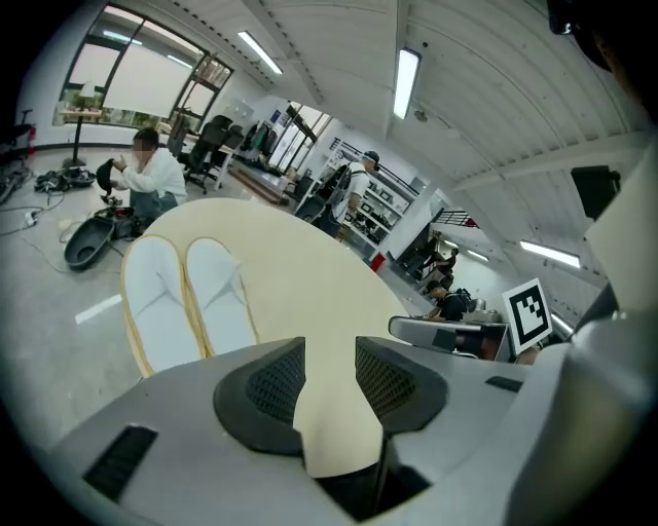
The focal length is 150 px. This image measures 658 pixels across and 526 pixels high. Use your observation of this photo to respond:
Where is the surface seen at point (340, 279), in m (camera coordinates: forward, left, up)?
(0.588, -0.037, -0.068)

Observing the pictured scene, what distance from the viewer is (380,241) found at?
3313mm

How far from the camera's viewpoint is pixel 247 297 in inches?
10.84

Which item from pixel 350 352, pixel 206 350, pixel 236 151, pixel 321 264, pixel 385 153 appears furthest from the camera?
pixel 385 153

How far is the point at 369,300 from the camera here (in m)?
0.59

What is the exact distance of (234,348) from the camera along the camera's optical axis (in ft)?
0.60

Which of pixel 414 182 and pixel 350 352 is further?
pixel 414 182

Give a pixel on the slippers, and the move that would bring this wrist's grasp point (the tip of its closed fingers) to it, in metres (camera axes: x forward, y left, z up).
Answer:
[216,292], offset (0.117, 0.202, 0.002)

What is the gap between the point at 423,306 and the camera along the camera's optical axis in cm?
387.5

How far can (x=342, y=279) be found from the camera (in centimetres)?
60.2

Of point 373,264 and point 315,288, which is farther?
point 373,264

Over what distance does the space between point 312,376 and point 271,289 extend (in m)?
0.20

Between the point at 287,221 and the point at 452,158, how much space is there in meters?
3.35

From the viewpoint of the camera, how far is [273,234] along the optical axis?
0.55 meters

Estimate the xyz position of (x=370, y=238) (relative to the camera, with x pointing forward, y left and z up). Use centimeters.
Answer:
(331.2, -86.1, 50.4)

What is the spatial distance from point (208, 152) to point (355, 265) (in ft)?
7.92

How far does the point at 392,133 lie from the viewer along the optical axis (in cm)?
278.3

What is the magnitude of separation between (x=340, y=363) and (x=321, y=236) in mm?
711
